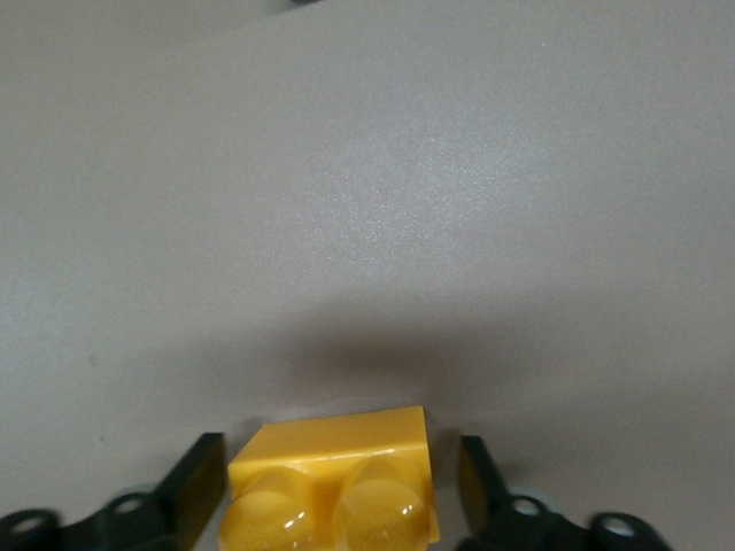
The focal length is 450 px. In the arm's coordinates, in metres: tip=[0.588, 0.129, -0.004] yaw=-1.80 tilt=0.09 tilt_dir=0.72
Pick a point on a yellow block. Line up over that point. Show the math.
Yellow block: pixel (330, 482)
Where the gripper would land: (343, 448)
Error right in the picture ≈ 0.000 m
Error up in the picture ≈ 0.003 m
Picture right, in the arm's axes = (cos(yaw), sin(yaw)) = (cos(-1.80), sin(-1.80)) = (-0.227, -0.974)
Picture up, in the arm's axes = (-sin(yaw), cos(yaw)) = (0.974, -0.227)
Move = error right × picture right + error up × picture up = 0.000 × (-0.227, -0.974) + 0.003 × (0.974, -0.227) = (0.003, -0.001) m
New position = tip + move = (0.588, 0.129) + (0.003, -0.001) = (0.591, 0.128) m
Distance to move = √(0.003² + (-0.001)²) = 0.003 m
Lined up before the move (within 0.02 m)? 0.003 < 0.02, so yes
